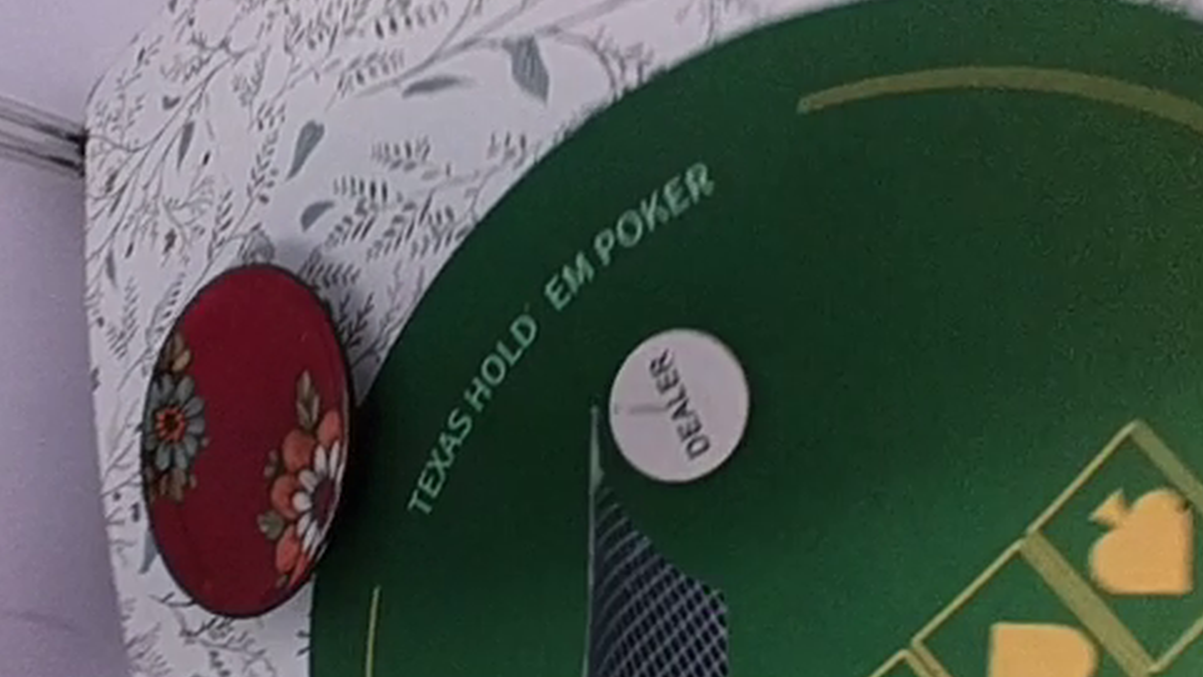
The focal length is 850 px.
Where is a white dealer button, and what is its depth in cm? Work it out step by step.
Location: (675, 403)
Opposite edges: (626, 459), (732, 353)
Span in pixels = sqrt((732 - 626)**2 + (459 - 353)**2) = 150 px
Physical span ~ 4.8 cm
Depth = focal length * physical span / span in pixels = 850 * 4.8 / 150 = 27.2 cm
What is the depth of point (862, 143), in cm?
24.8
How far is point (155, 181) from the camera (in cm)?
45.9
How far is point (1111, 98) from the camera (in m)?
0.21
